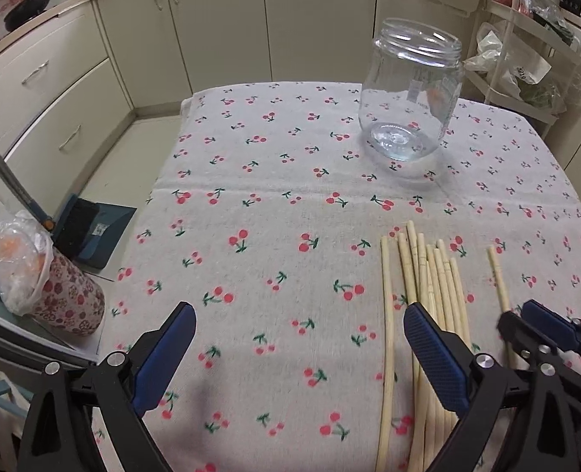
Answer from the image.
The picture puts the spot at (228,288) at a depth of 160 millimeters.
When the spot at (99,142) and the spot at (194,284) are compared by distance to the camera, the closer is the spot at (194,284).
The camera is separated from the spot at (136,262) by 170 millimeters.
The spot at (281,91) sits 290 millimeters from the camera.
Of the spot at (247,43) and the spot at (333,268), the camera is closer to the spot at (333,268).
